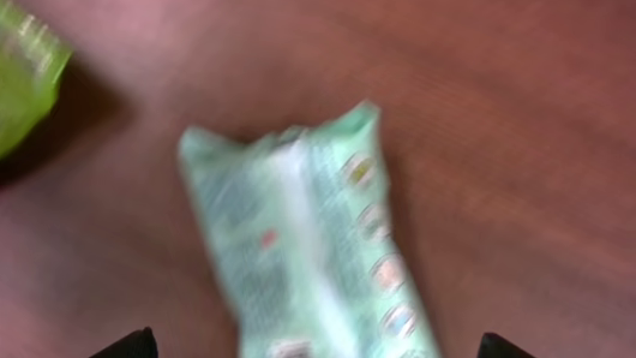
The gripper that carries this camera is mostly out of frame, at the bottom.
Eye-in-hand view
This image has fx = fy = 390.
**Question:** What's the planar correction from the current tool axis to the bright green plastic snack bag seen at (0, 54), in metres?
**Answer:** Move 0.127m left and 0.063m up.

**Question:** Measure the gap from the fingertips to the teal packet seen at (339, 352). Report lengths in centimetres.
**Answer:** Around 5.7cm to the teal packet seen at (339, 352).

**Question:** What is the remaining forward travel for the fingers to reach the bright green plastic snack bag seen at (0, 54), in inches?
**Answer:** I'd say 3.7in.

